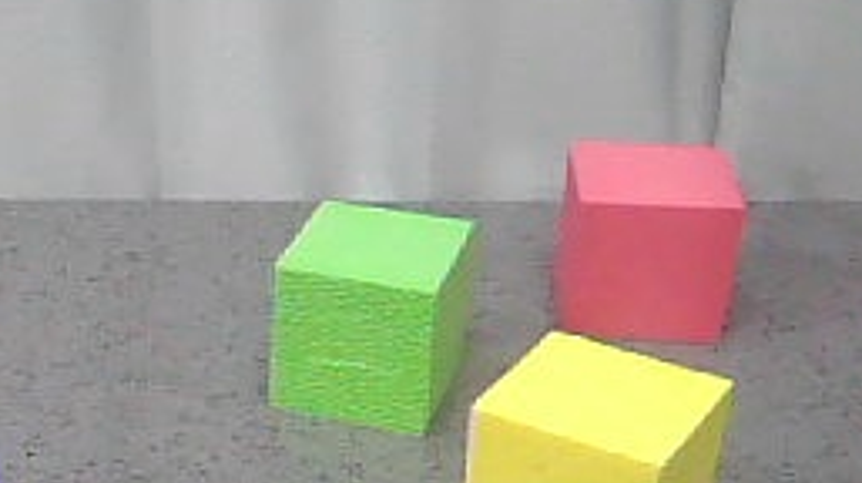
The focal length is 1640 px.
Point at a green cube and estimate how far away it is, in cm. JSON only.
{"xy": [373, 303], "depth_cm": 58.1}
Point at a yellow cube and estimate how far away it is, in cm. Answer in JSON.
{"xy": [595, 444], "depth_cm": 48.1}
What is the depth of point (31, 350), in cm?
66.0
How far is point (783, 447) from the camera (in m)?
0.592
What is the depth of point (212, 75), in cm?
75.3
